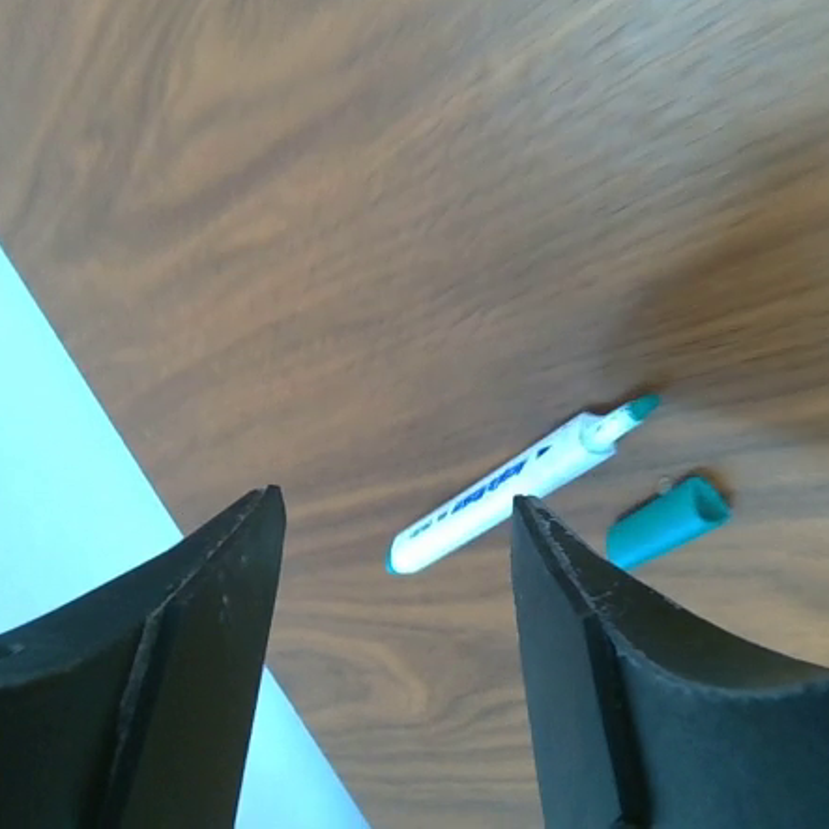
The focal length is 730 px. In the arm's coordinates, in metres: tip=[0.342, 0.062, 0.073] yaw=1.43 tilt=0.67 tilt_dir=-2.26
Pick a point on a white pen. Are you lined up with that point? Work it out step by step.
White pen: at (579, 446)
Going straight down, the gripper lands at: (522, 392)
Offset right in the picture: about 0.020 m
Offset up in the picture: about -0.005 m
Picture right, in the arm's axes = (cos(yaw), sin(yaw)) = (cos(1.43), sin(1.43)) = (0.140, 0.990)
Picture up, in the arm's axes = (-sin(yaw), cos(yaw)) = (-0.990, 0.140)
Move = offset right * picture right + offset up * picture up = 0.020 * (0.140, 0.990) + (-0.005) * (-0.990, 0.140) = (0.008, 0.019) m
New position = tip + move = (0.342, 0.062) + (0.008, 0.019) = (0.350, 0.081) m
Distance to move = sqrt(0.008^2 + 0.019^2) = 0.021 m
Lined up (within 0.02 m)? 0.021 >= 0.02, so no
